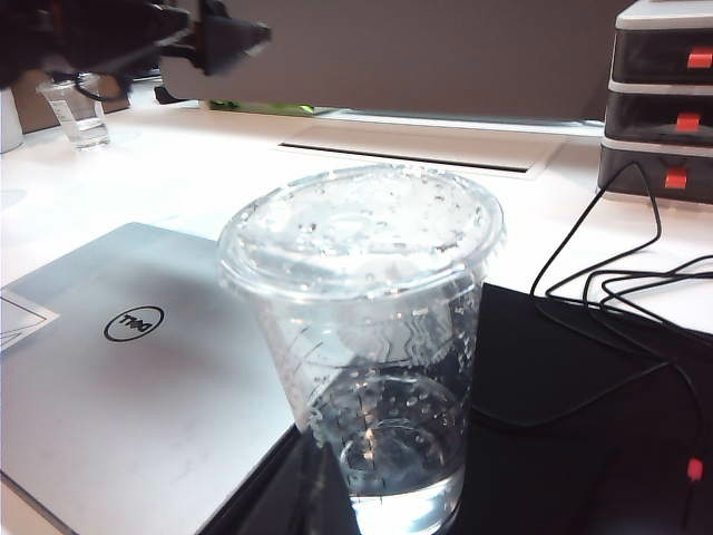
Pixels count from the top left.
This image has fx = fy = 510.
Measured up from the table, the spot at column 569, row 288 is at 0.0 cm.
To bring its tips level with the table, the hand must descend 14.4 cm.
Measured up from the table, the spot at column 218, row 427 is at 2.1 cm.
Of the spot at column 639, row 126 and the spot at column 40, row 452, the spot at column 639, row 126 is higher.
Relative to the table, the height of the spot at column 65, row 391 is 2.1 cm.
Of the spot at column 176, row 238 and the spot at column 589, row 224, the spot at column 176, row 238 is higher.
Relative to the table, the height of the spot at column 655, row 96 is 9.5 cm.
